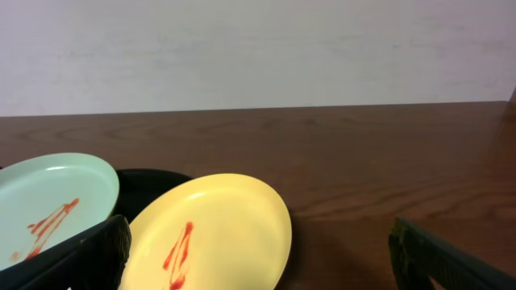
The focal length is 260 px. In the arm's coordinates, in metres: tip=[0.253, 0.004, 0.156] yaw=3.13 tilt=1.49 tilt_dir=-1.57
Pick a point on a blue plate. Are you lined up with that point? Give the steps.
Blue plate: at (47, 200)
Spot straight below the gripper: below the picture
Gap right in the picture ≈ -0.283 m
Gap up in the picture ≈ 0.188 m
Picture right, in the arm's axes = (cos(yaw), sin(yaw)) = (cos(3.13), sin(3.13)) = (-1.000, 0.012)
Picture up, in the arm's axes = (-sin(yaw), cos(yaw)) = (-0.012, -1.000)
Move = gap right × picture right + gap up × picture up = -0.283 × (-1.000, 0.012) + 0.188 × (-0.012, -1.000) = (0.281, -0.191) m
New position = tip + move = (0.253, 0.004) + (0.281, -0.191) = (0.534, -0.187) m
Length of the move = √(0.281² + (-0.191)²) = 0.340 m
Lined up (within 0.02 m)? 0.340 ≥ 0.02, so no
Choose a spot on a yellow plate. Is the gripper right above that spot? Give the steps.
Yellow plate: at (210, 234)
Spot straight below the gripper: below the picture
Gap right in the picture ≈ -0.064 m
Gap up in the picture ≈ 0.134 m
Picture right, in the arm's axes = (cos(yaw), sin(yaw)) = (cos(3.13), sin(3.13)) = (-1.000, 0.012)
Picture up, in the arm's axes = (-sin(yaw), cos(yaw)) = (-0.012, -1.000)
Move = gap right × picture right + gap up × picture up = -0.064 × (-1.000, 0.012) + 0.134 × (-0.012, -1.000) = (0.062, -0.135) m
New position = tip + move = (0.253, 0.004) + (0.062, -0.135) = (0.315, -0.131) m
Length of the move = √(0.062² + (-0.135)²) = 0.149 m
Lined up (within 0.02 m)? 0.149 ≥ 0.02, so no
